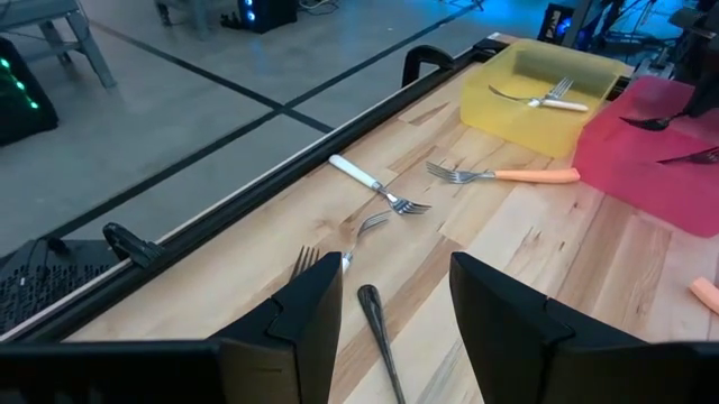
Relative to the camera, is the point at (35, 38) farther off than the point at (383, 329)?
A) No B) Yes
B)
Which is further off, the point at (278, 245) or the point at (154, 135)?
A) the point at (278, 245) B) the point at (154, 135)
B)
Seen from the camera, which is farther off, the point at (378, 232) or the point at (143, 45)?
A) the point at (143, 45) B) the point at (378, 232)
A)
